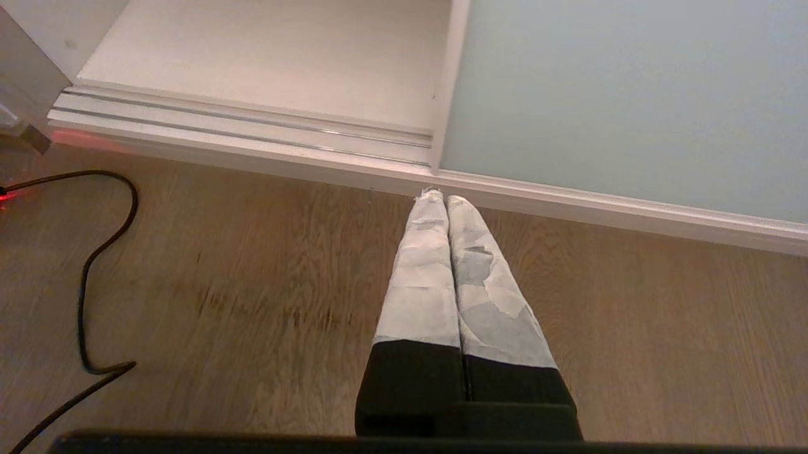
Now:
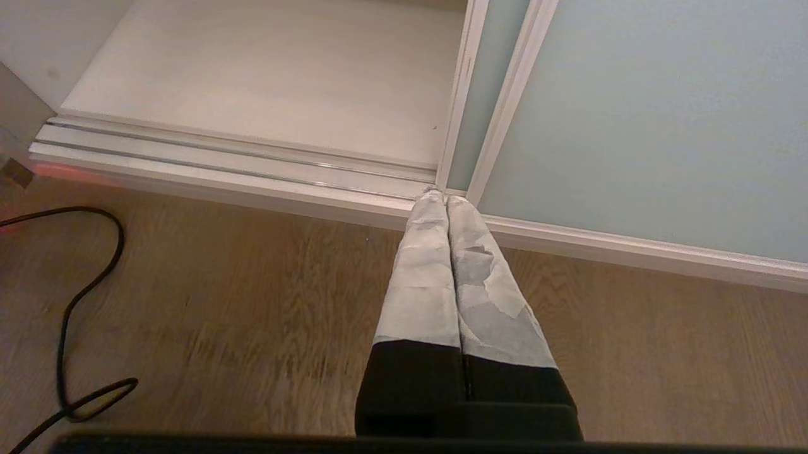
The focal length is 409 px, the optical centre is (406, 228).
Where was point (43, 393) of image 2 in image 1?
[65, 339]
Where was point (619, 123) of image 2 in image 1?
[604, 73]
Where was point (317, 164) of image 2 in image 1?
[322, 130]
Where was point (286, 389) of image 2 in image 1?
[293, 338]
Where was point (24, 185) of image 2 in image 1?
[41, 151]
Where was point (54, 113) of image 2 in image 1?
[70, 83]
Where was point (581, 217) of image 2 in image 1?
[572, 176]
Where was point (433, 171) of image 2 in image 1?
[429, 137]
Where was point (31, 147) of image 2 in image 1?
[50, 114]
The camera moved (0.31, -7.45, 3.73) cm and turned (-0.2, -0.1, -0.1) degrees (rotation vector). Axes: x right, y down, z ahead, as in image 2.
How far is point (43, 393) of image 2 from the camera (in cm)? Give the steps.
Same point in image 1: (65, 339)
Lens distortion: small
With the camera's turn undone = (65, 339) rotated by (0.2, 0.1, 0.1) degrees = (66, 337)
Disparity in y = 337 − 393 = -56 px
Pixels from centre = 337 − 228 = 109 px
Depth = (focal length × move down − pixels from centre × move ahead) ÷ disparity = (409 × (-7.45) − 109 × 3.73) ÷ (-56) = (-3047.05 − 406.57) ÷ (-56) = -3453.62 ÷ (-56) = 61.7 cm
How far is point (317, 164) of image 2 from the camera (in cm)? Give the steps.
Same point in image 1: (322, 130)
Lens distortion: small
With the camera's turn undone = (322, 130) rotated by (0.2, 0.1, 0.1) degrees = (323, 128)
Disparity in y = 128 − 164 = -36 px
Pixels from centre = 128 − 228 = -100 px
Depth = (focal length × move down − pixels from centre × move ahead) ÷ disparity = (409 × (-7.45) − (-100) × 3.73) ÷ (-36) = (-3047.05 − (-373)) ÷ (-36) = -2674.05 ÷ (-36) = 74.3 cm
